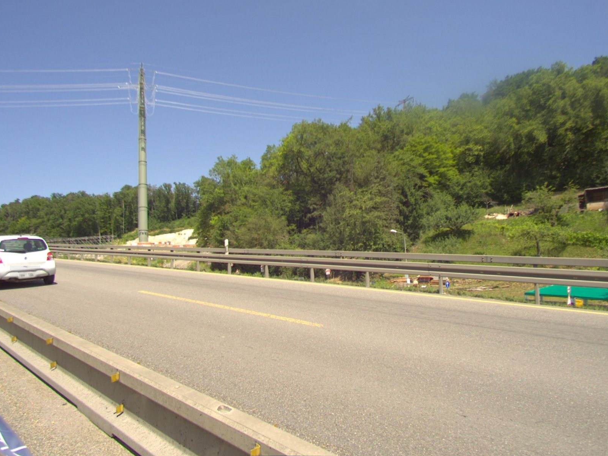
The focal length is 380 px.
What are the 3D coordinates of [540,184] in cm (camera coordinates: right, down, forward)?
(3508, -625, 5787)

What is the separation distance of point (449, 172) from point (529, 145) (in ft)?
40.0

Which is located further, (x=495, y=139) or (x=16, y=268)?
(x=495, y=139)

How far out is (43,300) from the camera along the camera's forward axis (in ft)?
28.0

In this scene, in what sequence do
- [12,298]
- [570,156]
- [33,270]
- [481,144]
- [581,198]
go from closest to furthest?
1. [12,298]
2. [33,270]
3. [581,198]
4. [570,156]
5. [481,144]

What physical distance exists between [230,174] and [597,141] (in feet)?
199

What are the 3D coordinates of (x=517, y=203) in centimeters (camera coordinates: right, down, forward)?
(3238, -356, 5915)

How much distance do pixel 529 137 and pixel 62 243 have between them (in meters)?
63.2

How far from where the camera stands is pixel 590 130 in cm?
5794

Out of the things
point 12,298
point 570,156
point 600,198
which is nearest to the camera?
point 12,298

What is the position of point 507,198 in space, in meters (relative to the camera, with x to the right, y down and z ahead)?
(30.77, -4.31, 58.85)

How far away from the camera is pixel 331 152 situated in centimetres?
6261

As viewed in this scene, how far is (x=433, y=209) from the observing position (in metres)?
58.5

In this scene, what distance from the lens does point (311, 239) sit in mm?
52392

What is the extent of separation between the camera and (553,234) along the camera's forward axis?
4150 centimetres

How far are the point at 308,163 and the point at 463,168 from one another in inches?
1086

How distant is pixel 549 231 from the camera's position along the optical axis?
41573 millimetres

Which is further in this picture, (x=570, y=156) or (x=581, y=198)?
(x=570, y=156)

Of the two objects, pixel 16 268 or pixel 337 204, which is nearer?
pixel 16 268

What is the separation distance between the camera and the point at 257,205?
202ft

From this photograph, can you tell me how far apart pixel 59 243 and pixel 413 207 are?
161 ft

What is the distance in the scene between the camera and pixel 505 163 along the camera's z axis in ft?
225

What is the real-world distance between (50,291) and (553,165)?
64.2 meters
